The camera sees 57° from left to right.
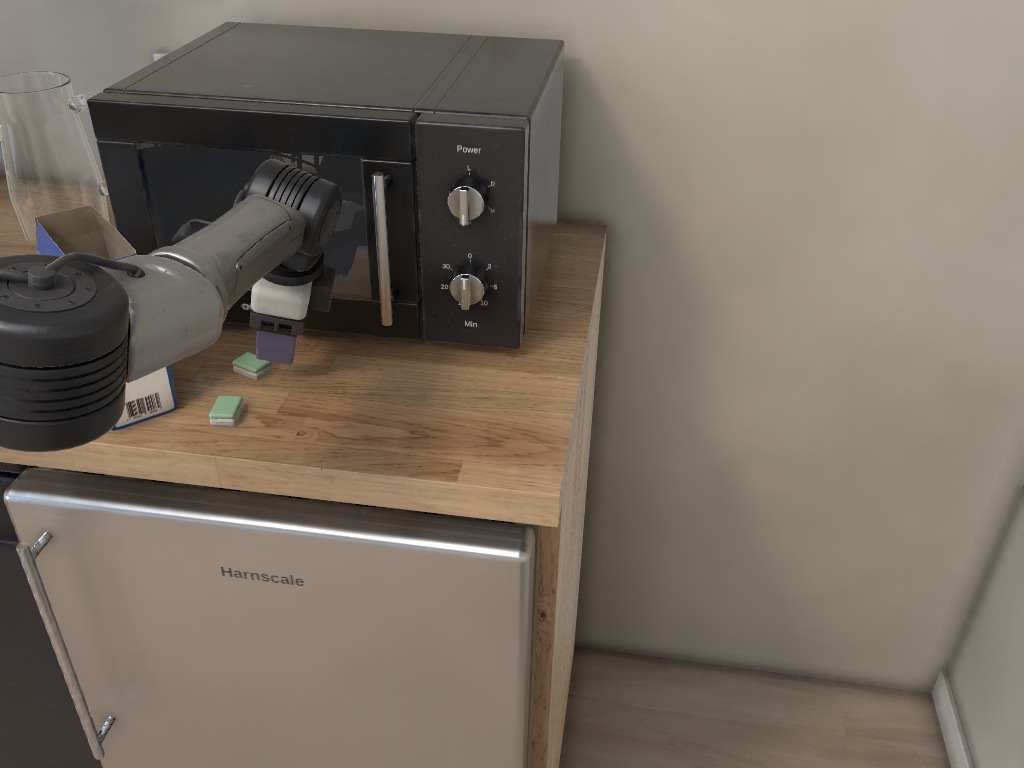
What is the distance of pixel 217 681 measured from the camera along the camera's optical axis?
106.8cm

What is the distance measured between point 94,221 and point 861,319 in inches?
41.23

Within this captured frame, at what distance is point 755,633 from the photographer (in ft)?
5.848

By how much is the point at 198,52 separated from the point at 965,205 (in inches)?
40.15

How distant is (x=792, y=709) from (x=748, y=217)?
3.176 ft

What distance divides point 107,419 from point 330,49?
0.687 m

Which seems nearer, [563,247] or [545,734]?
[545,734]

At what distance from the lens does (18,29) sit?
1353mm

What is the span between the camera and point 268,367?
102.6 centimetres

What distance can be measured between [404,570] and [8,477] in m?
0.452

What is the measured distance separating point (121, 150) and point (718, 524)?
1.134 meters

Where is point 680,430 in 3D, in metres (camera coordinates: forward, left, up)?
(1.555, -0.280, -0.077)

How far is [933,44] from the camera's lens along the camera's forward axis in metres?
1.177

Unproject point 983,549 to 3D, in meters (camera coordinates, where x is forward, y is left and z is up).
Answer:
(1.592, -0.802, -0.281)

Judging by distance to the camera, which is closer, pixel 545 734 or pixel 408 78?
pixel 408 78

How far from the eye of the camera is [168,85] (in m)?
1.006

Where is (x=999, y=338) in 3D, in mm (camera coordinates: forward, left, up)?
(1378, -718, 67)

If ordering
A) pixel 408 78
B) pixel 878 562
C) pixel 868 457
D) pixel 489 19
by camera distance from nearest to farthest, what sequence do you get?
pixel 408 78, pixel 489 19, pixel 868 457, pixel 878 562

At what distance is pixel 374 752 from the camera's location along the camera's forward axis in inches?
43.12

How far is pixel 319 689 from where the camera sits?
1046mm

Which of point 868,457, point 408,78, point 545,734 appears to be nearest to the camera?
point 408,78

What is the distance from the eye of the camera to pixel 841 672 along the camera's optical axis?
1.803 m
